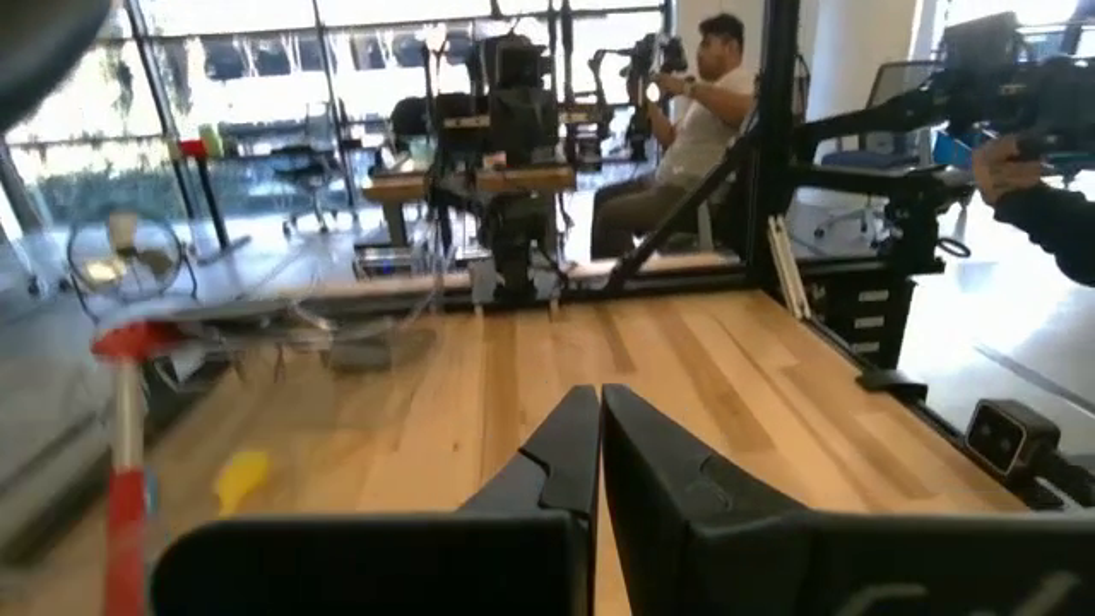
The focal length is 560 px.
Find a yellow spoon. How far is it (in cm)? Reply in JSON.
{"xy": [245, 473], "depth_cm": 47.4}
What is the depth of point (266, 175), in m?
4.10
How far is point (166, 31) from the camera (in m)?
3.76
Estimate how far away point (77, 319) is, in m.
3.13
